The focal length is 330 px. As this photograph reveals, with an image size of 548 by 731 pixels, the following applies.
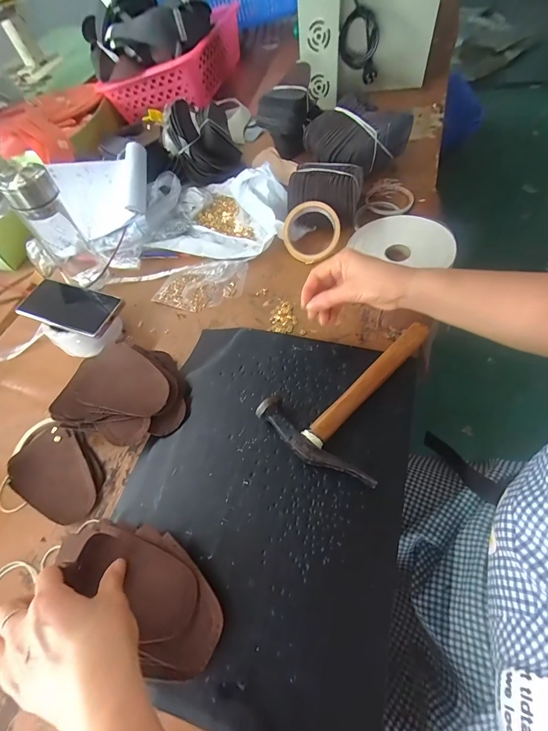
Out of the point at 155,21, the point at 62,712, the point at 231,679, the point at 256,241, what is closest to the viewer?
the point at 62,712

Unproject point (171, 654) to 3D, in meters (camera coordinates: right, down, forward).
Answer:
(-0.091, 0.258, 0.294)

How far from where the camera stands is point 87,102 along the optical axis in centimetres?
86.3

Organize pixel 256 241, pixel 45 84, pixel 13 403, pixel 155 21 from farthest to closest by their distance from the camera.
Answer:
pixel 45 84, pixel 155 21, pixel 256 241, pixel 13 403

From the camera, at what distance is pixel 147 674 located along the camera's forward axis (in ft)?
0.953

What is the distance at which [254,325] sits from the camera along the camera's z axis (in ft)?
1.723

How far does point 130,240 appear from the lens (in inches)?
23.84

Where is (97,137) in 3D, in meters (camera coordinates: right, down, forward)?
(-0.462, -0.598, 0.865)

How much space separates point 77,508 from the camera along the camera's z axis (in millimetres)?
406

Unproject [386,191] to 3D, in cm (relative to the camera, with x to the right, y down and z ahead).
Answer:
(21.7, -33.6, 63.6)

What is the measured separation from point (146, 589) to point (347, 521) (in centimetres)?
20.6

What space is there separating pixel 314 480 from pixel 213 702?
21.1 cm

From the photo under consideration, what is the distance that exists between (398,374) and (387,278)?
119 mm

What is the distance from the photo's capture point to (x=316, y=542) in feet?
1.119

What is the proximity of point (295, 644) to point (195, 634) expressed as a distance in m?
0.093

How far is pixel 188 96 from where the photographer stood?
0.844 meters

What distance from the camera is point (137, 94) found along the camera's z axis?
859 mm

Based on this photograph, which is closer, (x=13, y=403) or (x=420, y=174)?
(x=13, y=403)

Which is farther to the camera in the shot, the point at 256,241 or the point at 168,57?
the point at 168,57

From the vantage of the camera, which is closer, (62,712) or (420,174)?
(62,712)

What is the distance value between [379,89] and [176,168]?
551 millimetres

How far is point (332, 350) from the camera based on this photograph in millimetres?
452

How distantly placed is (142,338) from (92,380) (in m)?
0.122
